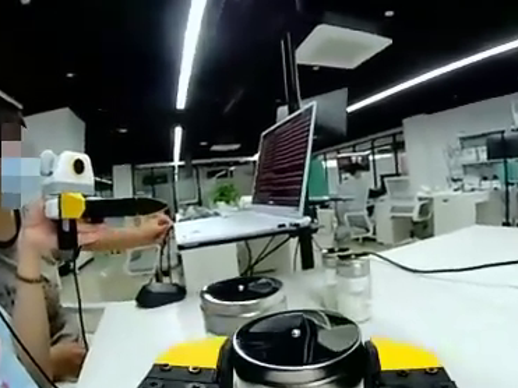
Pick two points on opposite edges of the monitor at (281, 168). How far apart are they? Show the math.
True size ~ 22.6 cm
Edge pixels: (277, 207), (288, 117)
Size in the image = sqrt((288 - 277)**2 + (207 - 117)**2) = 91 px
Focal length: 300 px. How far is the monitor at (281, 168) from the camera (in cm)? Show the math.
Distance from the camera = focal length * true size / size in the image = 300 * 22.6 / 91 = 74.5 cm
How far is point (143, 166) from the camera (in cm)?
484.4
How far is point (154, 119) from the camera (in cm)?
471.5
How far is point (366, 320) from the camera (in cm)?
37.3
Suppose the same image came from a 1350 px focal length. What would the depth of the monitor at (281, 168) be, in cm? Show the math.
Distance from the camera = focal length * true size / size in the image = 1350 * 22.6 / 91 = 335.3 cm
